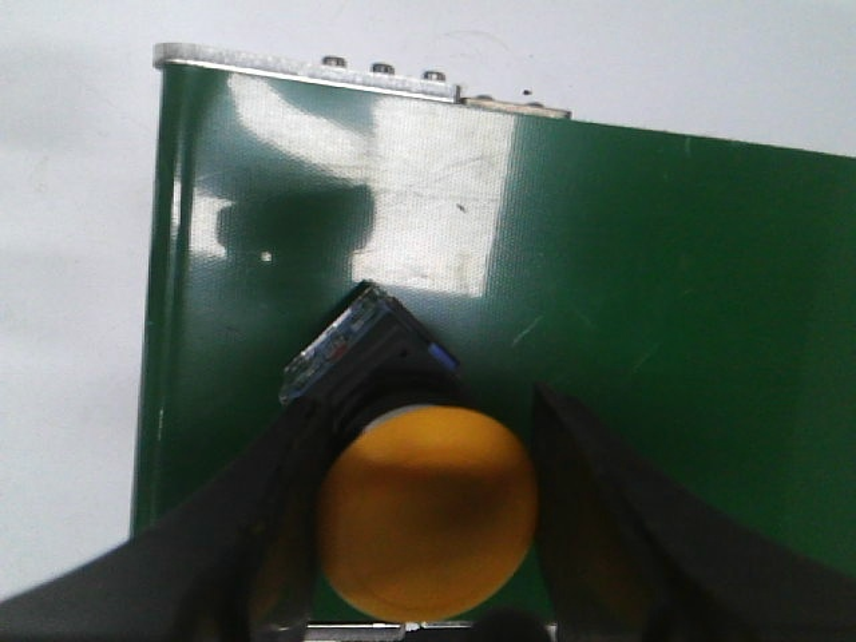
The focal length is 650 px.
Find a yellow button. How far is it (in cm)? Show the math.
Pixel: (430, 500)
Opposite edges: (318, 514), (535, 514)
Span in pixels = 535 - 318 = 217 px
Real span: about 3.7 cm
Depth = focal length * real span / span in pixels = 650 * 3.7 / 217 = 11.1 cm
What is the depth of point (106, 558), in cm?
7.0
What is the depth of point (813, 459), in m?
0.209
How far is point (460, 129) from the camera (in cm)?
18.2
